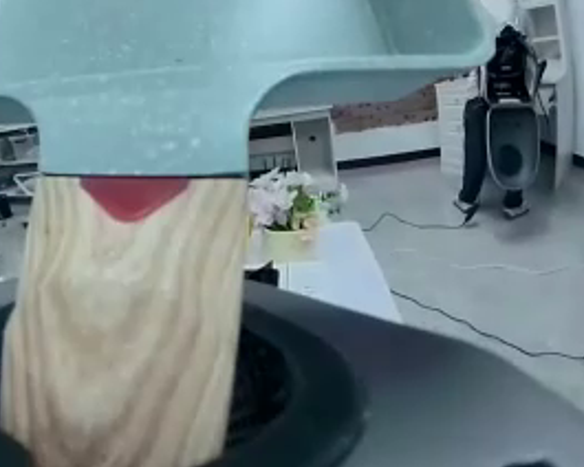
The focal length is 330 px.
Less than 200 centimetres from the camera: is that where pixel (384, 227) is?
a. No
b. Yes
a

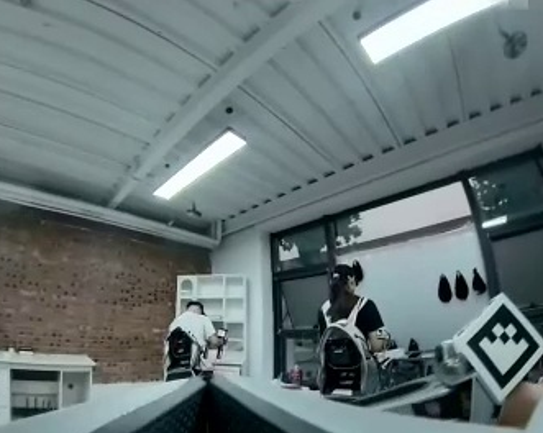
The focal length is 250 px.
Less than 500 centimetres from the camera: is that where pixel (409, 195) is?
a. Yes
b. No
a

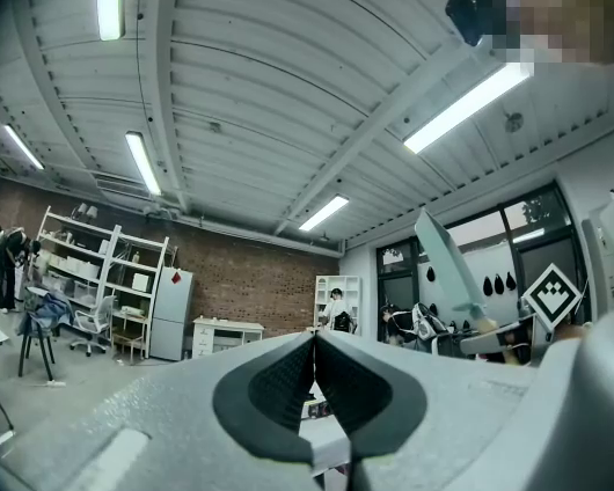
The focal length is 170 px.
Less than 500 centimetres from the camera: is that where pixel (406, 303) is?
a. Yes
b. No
a

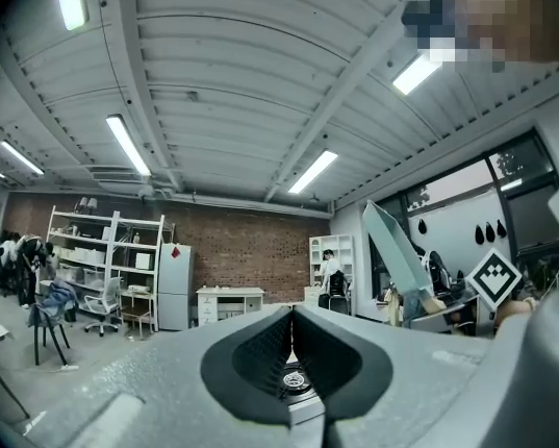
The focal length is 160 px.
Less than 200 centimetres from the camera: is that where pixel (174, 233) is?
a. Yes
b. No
b

